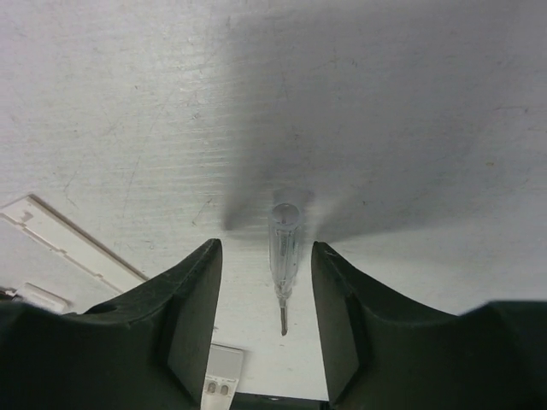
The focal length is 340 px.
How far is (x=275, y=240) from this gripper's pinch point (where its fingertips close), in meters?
0.008

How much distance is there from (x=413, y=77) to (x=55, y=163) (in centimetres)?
13.7

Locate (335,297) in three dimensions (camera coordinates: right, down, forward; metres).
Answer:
(0.018, 0.027, 0.095)

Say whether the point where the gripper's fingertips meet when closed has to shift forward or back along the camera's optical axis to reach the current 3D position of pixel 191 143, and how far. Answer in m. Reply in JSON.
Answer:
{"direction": "back", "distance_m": 0.029}

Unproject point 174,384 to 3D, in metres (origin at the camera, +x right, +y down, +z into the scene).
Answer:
(-0.023, 0.042, 0.078)

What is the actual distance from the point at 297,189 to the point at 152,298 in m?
0.069

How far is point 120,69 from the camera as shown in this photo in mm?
102

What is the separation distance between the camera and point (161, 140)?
4.75 inches

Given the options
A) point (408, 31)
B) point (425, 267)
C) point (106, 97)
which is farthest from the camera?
point (425, 267)

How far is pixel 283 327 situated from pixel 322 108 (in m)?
0.167

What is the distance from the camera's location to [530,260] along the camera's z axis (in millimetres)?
144

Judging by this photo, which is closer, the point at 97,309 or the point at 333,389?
the point at 97,309

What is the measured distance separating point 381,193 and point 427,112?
36 mm

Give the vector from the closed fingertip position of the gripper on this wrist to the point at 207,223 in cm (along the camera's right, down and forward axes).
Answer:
(-2.6, -1.0, 0.4)

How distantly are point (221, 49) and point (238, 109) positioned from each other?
19 mm

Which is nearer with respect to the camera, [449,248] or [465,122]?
[465,122]

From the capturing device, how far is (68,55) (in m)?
0.100

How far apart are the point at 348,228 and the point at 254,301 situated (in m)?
0.090

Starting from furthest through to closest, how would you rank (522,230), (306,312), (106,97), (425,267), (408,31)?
(306,312) → (425,267) → (522,230) → (106,97) → (408,31)

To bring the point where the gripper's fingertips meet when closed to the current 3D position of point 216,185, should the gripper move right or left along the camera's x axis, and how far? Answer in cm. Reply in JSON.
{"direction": "left", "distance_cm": 1.9}

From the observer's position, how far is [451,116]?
0.327ft

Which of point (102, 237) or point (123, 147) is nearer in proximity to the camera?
point (123, 147)

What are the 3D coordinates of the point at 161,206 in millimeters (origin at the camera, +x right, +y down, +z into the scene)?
(-49, 1, 148)

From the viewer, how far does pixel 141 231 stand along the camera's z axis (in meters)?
0.165

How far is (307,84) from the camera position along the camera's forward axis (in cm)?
9.8

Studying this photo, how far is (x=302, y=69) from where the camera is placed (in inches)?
3.74

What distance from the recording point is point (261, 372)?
313 millimetres
